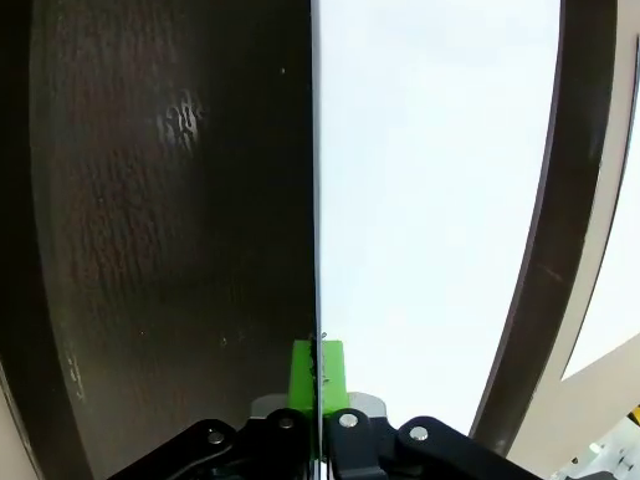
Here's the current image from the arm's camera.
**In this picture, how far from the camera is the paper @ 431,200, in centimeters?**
19.9 centimeters

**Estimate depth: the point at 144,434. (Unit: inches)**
6.8 inches

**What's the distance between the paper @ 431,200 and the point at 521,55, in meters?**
0.089 meters

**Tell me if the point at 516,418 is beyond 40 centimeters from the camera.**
Nope

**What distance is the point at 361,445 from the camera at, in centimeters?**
9.2 centimeters

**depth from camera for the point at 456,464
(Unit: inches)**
3.4 inches

